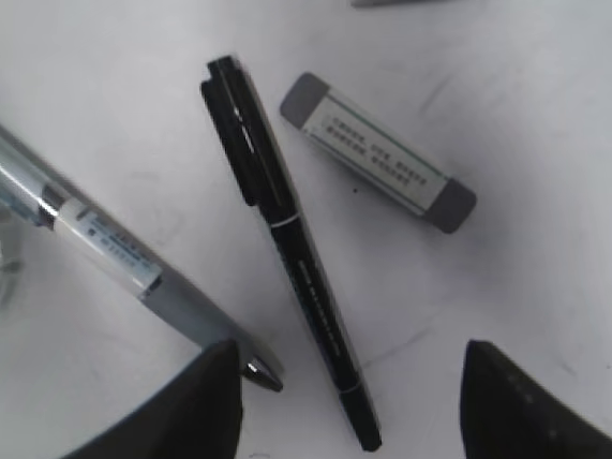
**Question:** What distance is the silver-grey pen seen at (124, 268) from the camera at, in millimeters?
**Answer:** Roughly 164 millimetres.

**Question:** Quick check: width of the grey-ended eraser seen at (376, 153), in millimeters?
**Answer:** Roughly 15 millimetres.

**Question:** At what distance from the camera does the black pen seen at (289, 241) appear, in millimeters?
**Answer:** Roughly 162 millimetres.

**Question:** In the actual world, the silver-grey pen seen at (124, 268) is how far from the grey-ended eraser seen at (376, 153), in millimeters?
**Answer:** Roughly 85 millimetres.

